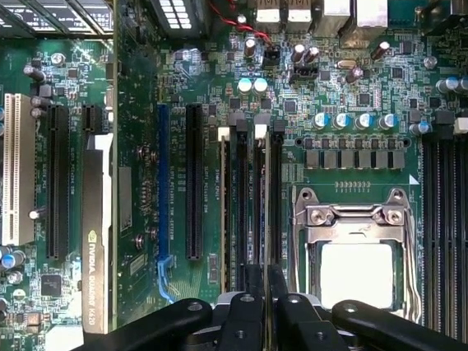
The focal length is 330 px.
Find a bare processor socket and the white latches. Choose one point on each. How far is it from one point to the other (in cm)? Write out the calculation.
Bare processor socket: at (357, 259), depth ~ 18.9 cm
White latches: at (224, 133), depth ~ 17.7 cm
Gap across the image ~ 10.6 cm
Depth gap = 18.9 - 17.7 = 1.2 cm
Distance = sqrt(gap across the image**2 + depth gap**2) = sqrt(10.6**2 + 1.2**2) = 10.7 cm
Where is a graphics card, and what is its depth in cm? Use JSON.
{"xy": [98, 231], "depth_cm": 12.6}
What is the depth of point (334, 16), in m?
0.172
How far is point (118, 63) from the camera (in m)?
0.127
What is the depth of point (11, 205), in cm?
18.0
